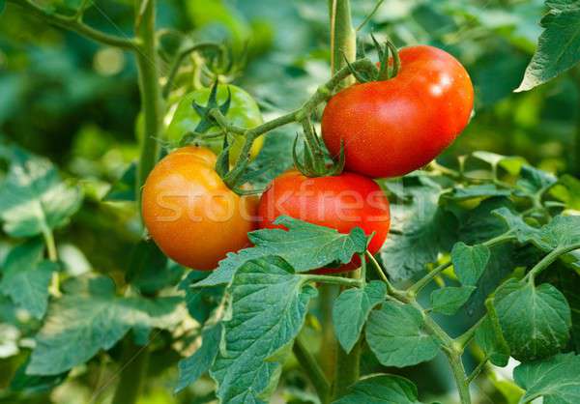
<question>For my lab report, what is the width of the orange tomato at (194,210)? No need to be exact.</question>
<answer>6 cm.</answer>
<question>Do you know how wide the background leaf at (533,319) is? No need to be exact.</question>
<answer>4 cm.</answer>
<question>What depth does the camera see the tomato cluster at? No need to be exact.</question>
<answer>58 cm.</answer>
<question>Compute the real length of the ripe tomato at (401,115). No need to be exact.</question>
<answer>7 cm.</answer>
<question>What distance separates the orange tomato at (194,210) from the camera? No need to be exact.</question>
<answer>58 cm.</answer>
